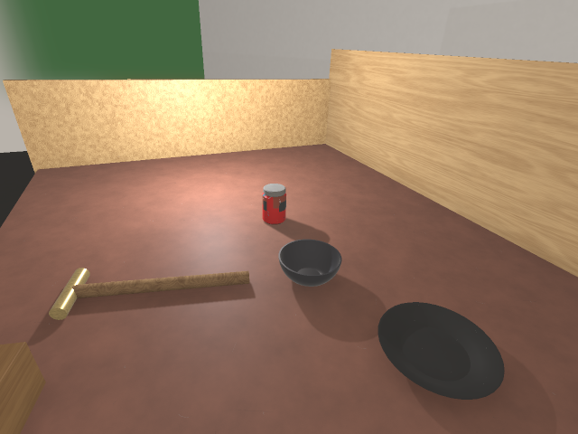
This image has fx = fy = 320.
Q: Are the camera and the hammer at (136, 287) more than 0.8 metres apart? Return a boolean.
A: False
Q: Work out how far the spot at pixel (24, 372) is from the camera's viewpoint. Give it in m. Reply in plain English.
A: 0.405 metres, roughly.
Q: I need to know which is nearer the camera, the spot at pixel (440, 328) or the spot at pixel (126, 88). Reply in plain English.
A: The spot at pixel (440, 328), I think.
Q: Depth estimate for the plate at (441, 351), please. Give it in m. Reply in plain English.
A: It's about 0.517 metres away.
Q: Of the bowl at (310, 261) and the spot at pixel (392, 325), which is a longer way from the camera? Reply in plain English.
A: The bowl at (310, 261) sits farther back.
